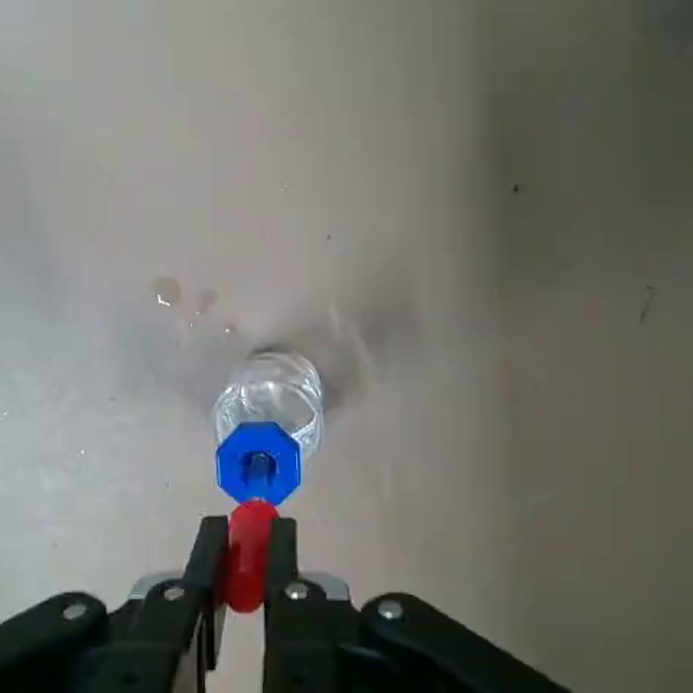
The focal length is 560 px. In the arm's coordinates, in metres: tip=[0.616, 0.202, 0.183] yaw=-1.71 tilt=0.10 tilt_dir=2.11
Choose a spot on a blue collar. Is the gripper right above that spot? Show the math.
Blue collar: pixel (257, 464)
Where the gripper would land: (256, 526)
Gap right in the image: about -0.007 m
Gap up in the image: about -0.006 m (as if seen from straight overhead; perspective puts the point's pixel above the landing spot)
Image right, in the arm's axes = (cos(yaw), sin(yaw)) = (cos(-1.71), sin(-1.71)) = (-0.139, -0.990)
Image up, in the arm's axes = (-sin(yaw), cos(yaw)) = (0.990, -0.139)
Move = gap right * image right + gap up * image up = -0.007 * (-0.139, -0.990) + (-0.006) * (0.990, -0.139) = (-0.005, 0.008) m
New position = tip + move = (0.616, 0.202) + (-0.005, 0.008) = (0.611, 0.210) m
Distance to move = sqrt((-0.005)^2 + 0.008^2) = 0.009 m
Lined up (within 0.02 m)? 0.009 < 0.02, so yes
